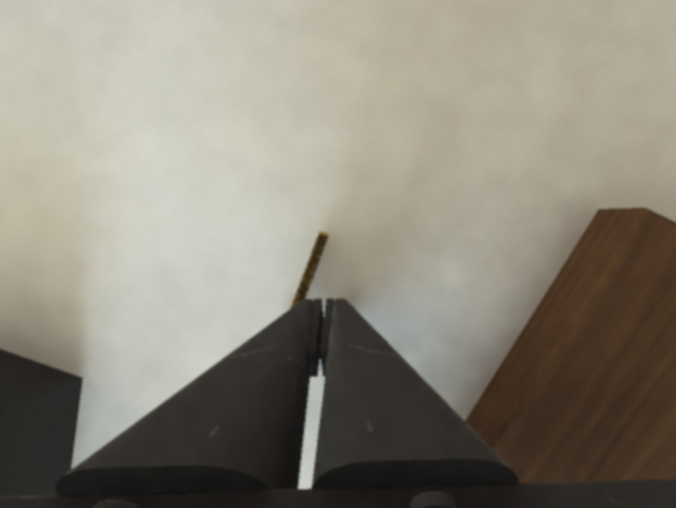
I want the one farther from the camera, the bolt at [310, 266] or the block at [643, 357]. The bolt.
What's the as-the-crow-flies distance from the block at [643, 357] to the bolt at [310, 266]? Roughly 2.8 inches.
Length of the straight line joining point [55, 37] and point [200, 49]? Roughly 1.6 inches.
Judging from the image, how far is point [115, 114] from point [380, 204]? Roughly 2.9 inches.
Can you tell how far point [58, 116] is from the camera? Roughly 4.3 inches.
